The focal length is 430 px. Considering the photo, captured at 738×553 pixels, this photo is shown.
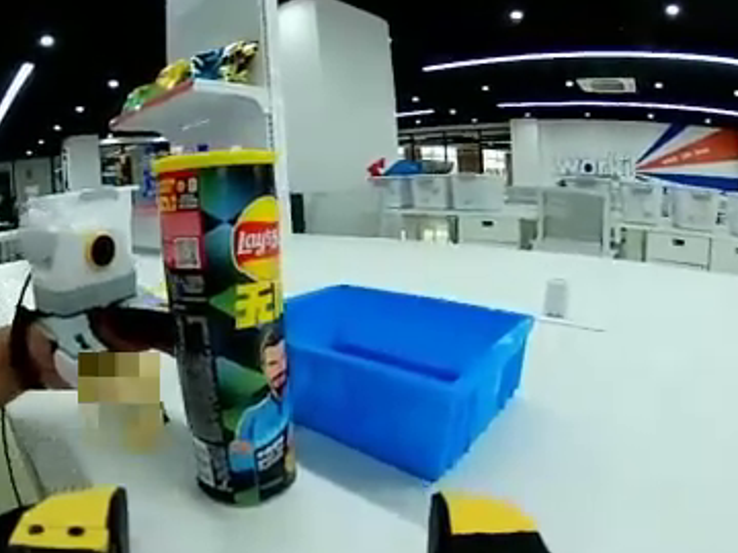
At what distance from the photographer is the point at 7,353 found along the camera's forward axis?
0.26m

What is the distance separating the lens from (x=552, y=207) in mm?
2344

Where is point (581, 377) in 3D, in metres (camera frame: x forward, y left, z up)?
(0.402, -0.224, -0.101)

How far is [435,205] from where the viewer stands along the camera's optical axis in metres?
2.84

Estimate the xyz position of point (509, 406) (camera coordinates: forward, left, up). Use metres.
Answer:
(0.358, -0.128, -0.112)

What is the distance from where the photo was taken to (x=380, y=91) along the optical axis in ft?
11.66

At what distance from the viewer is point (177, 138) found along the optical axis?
5.117 ft

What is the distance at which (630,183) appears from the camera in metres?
2.05

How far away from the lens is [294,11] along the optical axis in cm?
291.5

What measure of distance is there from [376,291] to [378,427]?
0.649ft

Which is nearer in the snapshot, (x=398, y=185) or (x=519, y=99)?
(x=398, y=185)

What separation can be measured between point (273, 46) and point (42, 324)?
1382mm

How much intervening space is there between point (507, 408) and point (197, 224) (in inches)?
11.68

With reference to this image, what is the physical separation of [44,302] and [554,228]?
251.7 centimetres

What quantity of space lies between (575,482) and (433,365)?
0.659 ft

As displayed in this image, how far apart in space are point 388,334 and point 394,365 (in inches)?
1.32

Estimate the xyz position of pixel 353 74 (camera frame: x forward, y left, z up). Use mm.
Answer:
(3224, 66, 1626)

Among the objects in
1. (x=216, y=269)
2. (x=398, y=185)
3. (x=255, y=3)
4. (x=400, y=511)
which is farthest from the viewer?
(x=398, y=185)

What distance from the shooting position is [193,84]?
111.4cm

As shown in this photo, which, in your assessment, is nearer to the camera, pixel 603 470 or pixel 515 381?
pixel 603 470

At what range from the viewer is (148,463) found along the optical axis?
0.26 meters

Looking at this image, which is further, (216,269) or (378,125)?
(378,125)

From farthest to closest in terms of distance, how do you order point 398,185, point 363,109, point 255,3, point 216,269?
1. point 363,109
2. point 398,185
3. point 255,3
4. point 216,269
